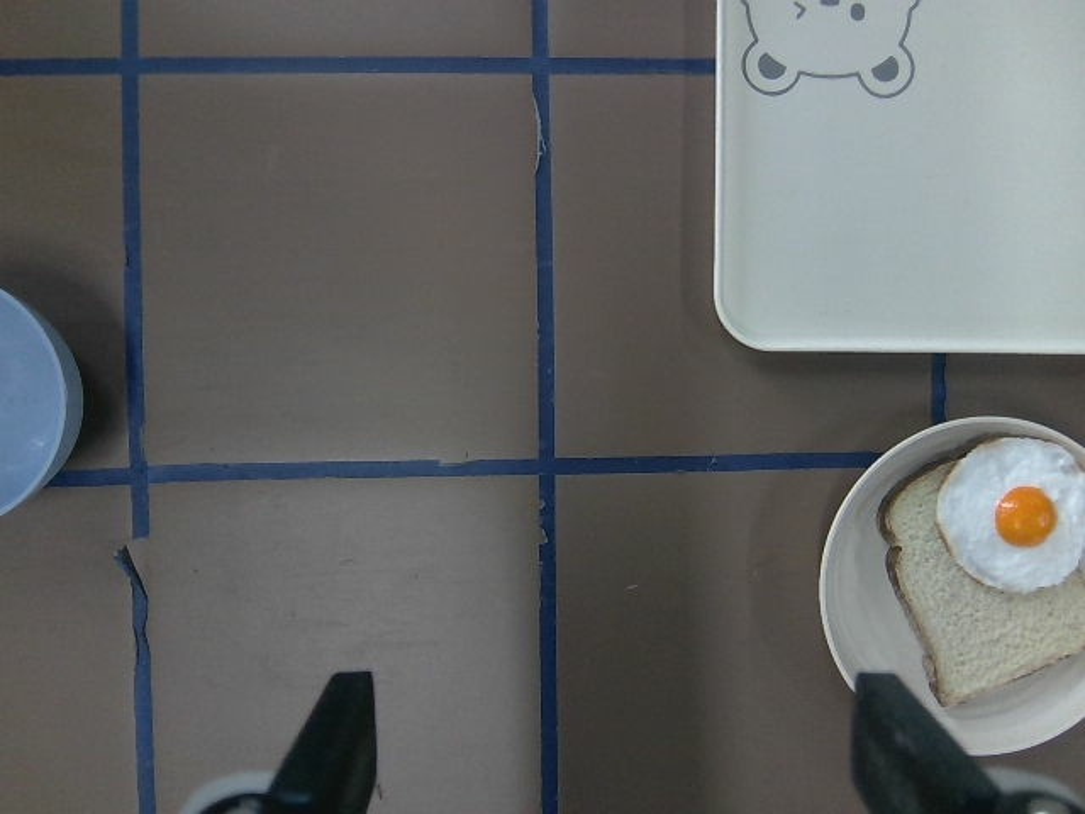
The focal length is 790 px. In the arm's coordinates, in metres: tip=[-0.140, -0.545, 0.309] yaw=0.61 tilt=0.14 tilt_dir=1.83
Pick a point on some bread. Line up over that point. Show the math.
Bread: pixel (985, 636)
Spot straight below the gripper: (547, 517)
Error right in the picture ≈ 0.258 m
Error up in the picture ≈ -0.074 m
Picture right, in the arm's axes = (cos(yaw), sin(yaw)) = (cos(0.61), sin(0.61)) = (0.820, 0.573)
Picture up, in the arm's axes = (-sin(yaw), cos(yaw)) = (-0.573, 0.820)
Move = error right × picture right + error up × picture up = 0.258 × (0.820, 0.573) + (-0.074) × (-0.573, 0.820) = (0.254, 0.087) m
Target = tip + move = (-0.140, -0.545) + (0.254, 0.087) = (0.114, -0.458) m
Distance to move = √(0.254² + 0.087²) = 0.268 m
Lined up before the move (within 0.02 m)? 0.268 ≥ 0.02, so no
